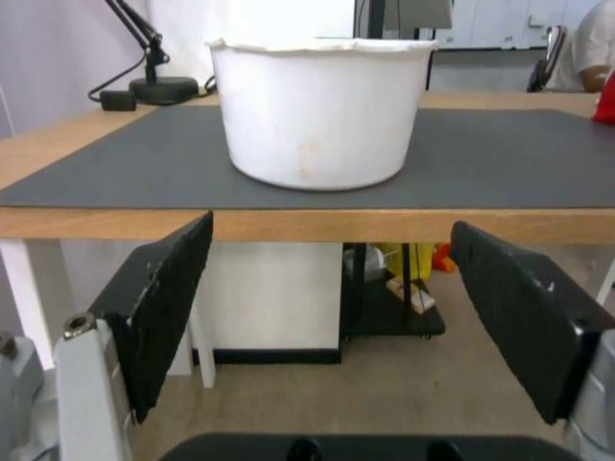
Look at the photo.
**What's the range from the camera to the white table leg at (19, 289)? No need to be exact. Spell it out.**
Thirty-five centimetres

**What's the range from the camera to the bowl at (320, 116)? No need to be exact. Spell it out.**
Twenty-six centimetres

**What's the range from the camera to point (77, 169)? No need to be exact. Spell it out.**
Thirty-two centimetres

**What's the range from the camera to point (295, 382)? No need to be exact. Spell it out.**
One hundred fifteen centimetres

**What's the range from the camera to point (323, 131)? No need to be exact. Spell it out.**
Twenty-six centimetres

